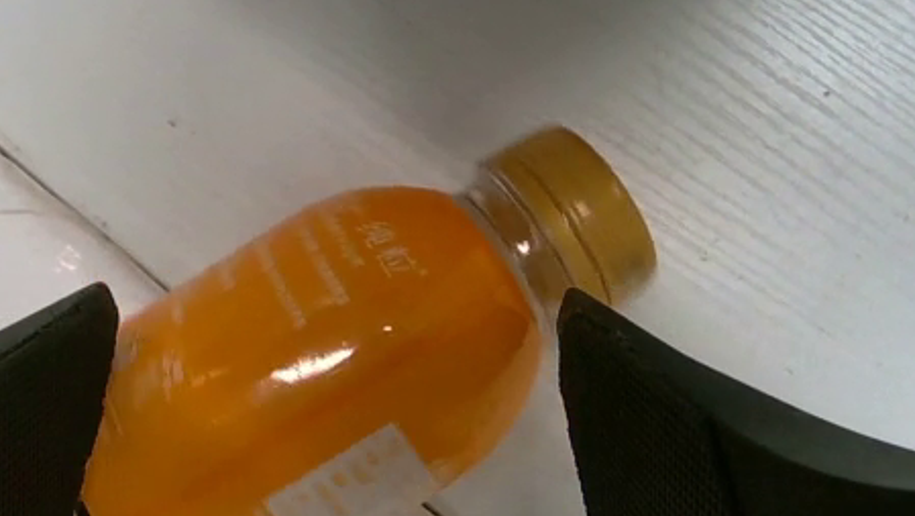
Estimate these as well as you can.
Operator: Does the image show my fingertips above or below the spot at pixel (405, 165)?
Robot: Below.
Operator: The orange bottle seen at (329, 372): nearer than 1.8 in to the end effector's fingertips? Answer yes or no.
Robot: Yes.
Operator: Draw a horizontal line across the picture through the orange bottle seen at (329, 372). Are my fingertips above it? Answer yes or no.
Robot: Yes.
